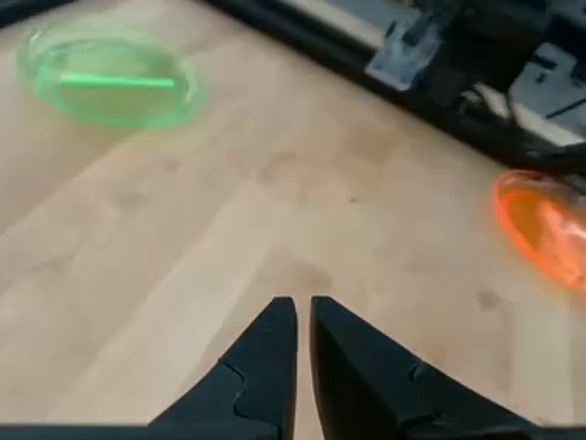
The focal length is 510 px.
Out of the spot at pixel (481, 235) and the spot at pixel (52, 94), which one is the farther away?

the spot at pixel (481, 235)

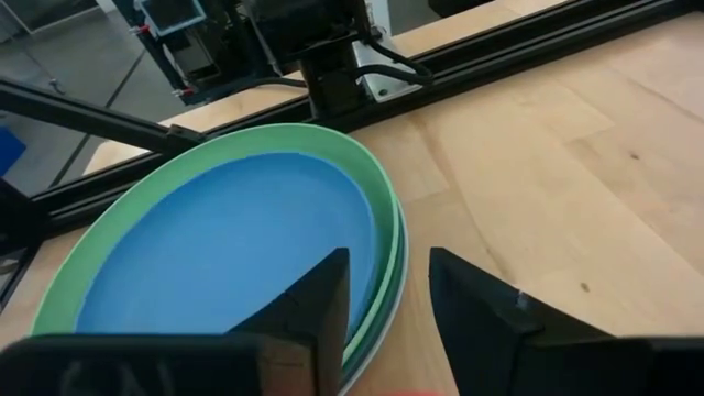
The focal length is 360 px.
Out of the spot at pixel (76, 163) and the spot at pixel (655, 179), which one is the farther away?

the spot at pixel (76, 163)

